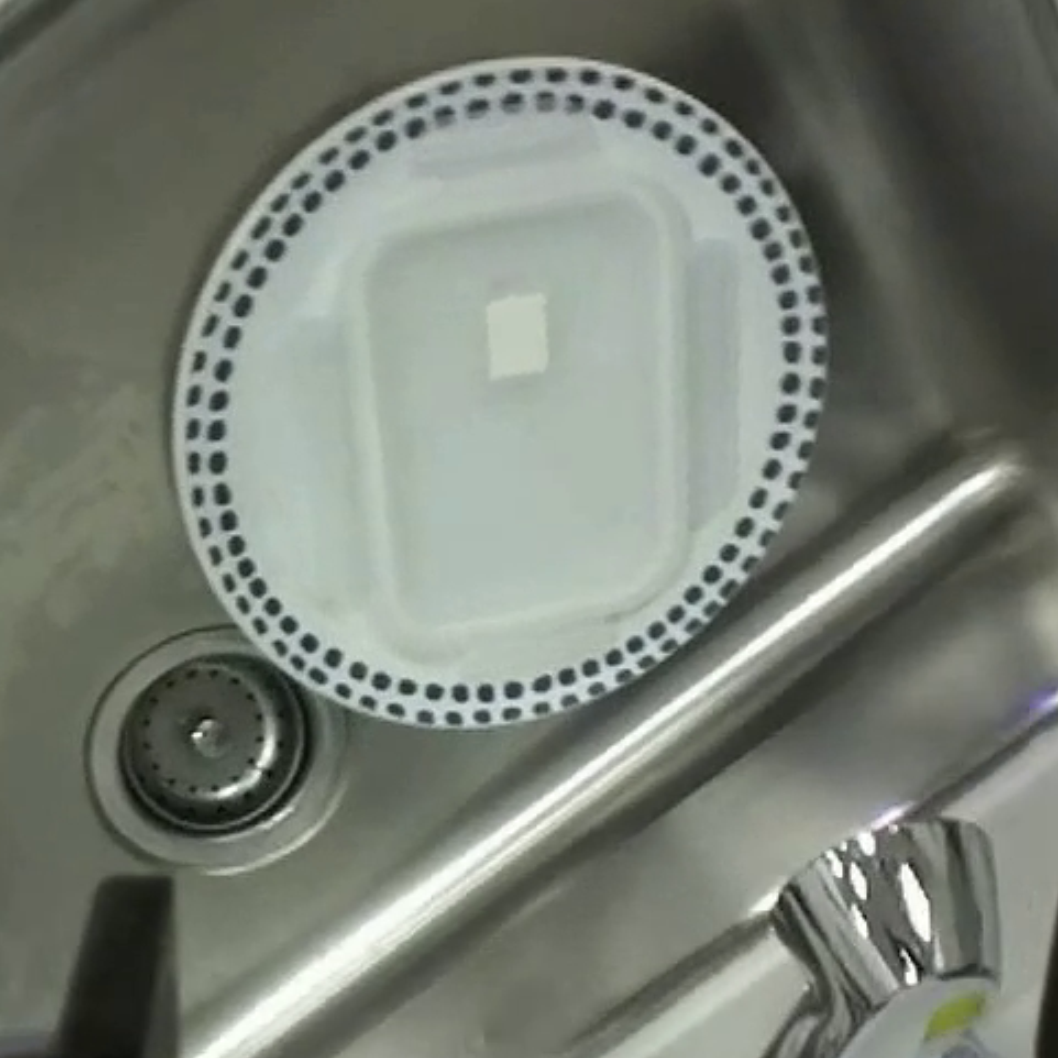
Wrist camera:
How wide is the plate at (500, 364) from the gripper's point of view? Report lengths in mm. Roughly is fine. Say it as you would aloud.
two hundred seventy-one millimetres

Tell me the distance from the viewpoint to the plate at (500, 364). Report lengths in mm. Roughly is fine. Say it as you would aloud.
six hundred thirty-four millimetres

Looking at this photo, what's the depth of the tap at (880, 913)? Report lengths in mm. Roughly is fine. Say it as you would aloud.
four hundred eight millimetres

